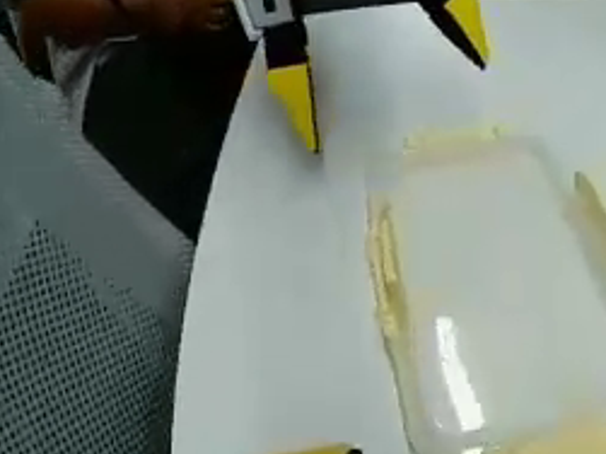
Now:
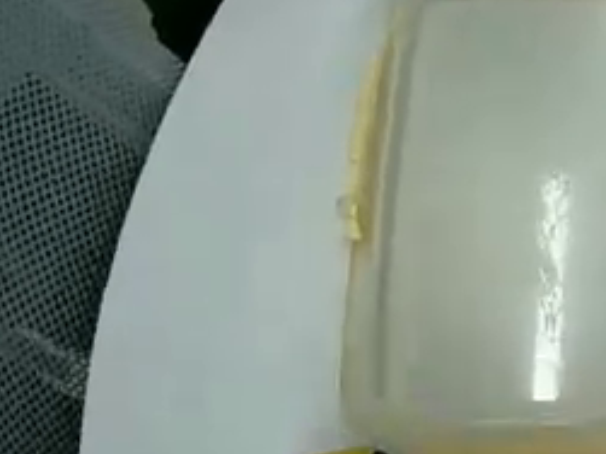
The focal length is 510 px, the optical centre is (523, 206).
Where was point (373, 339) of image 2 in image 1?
[418, 407]
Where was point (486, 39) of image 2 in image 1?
[435, 198]
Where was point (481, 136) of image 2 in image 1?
[452, 264]
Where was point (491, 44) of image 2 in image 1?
[439, 201]
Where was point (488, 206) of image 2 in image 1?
[471, 307]
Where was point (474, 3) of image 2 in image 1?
[418, 173]
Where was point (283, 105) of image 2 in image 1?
[296, 263]
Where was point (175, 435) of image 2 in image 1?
out of view
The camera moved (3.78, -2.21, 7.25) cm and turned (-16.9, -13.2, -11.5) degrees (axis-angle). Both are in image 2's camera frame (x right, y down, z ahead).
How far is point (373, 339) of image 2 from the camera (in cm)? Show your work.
Same point in image 1: (418, 407)
Lens distortion: too large to triangulate
Estimated depth: about 13.8 cm
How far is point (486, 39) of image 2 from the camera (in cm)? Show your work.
Same point in image 1: (435, 198)
Lens distortion: too large to triangulate
Estimated depth: about 18.7 cm
